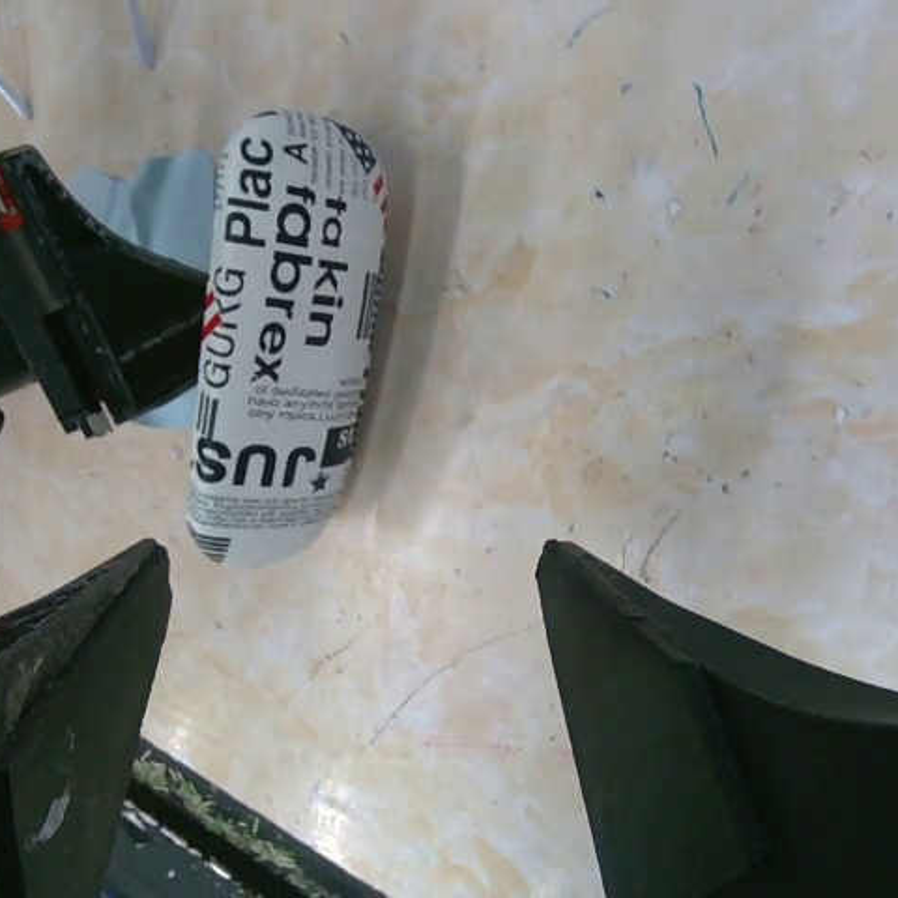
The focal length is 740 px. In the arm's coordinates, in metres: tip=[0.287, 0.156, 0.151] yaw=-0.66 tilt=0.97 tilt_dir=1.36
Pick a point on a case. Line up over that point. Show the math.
Case: pixel (289, 318)
Where the gripper would land: (567, 501)
Error right in the image ≈ -0.071 m
Error up in the image ≈ 0.062 m
Image right, in the arm's axes = (cos(yaw), sin(yaw)) = (cos(-0.66), sin(-0.66)) = (0.790, -0.613)
Image up, in the arm's axes = (-sin(yaw), cos(yaw)) = (0.613, 0.790)
Move = error right × image right + error up × image up = -0.071 × (0.790, -0.613) + 0.062 × (0.613, 0.790) = (-0.018, 0.093) m
Target = tip + move = (0.287, 0.156) + (-0.018, 0.093) = (0.269, 0.249) m
Length of the move = √((-0.018)² + 0.093²) = 0.095 m
Lined up already (within 0.02 m)? 0.095 ≥ 0.02, so no
